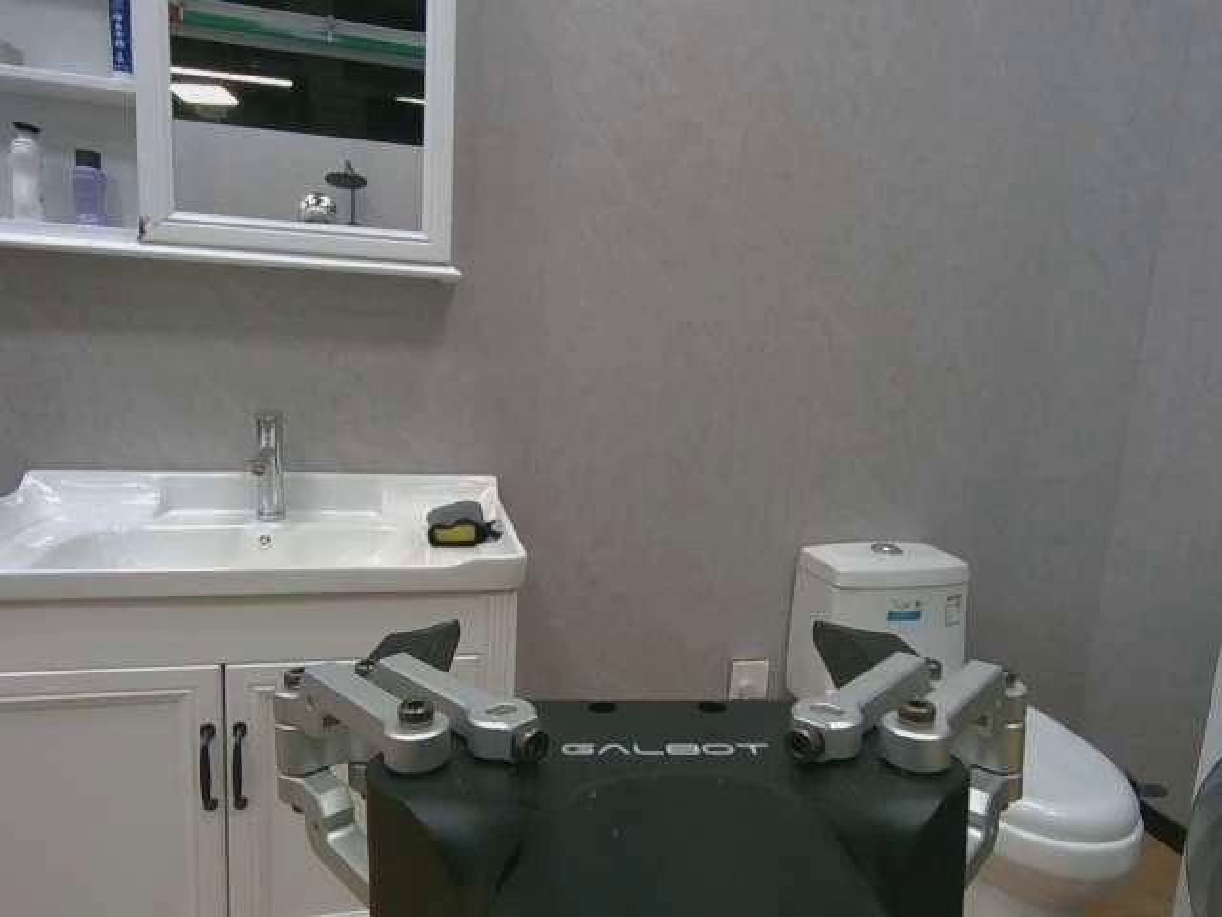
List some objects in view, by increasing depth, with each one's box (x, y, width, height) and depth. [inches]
1. white toilet: [787, 543, 357, 374]; 43.1 in
2. purple bottle: [73, 149, 34, 76]; 46.0 in
3. white mirror cabinet: [0, 0, 460, 281]; 47.3 in
4. silver faucet: [248, 411, 38, 111]; 50.0 in
5. white wall socket: [727, 659, 42, 40]; 64.5 in

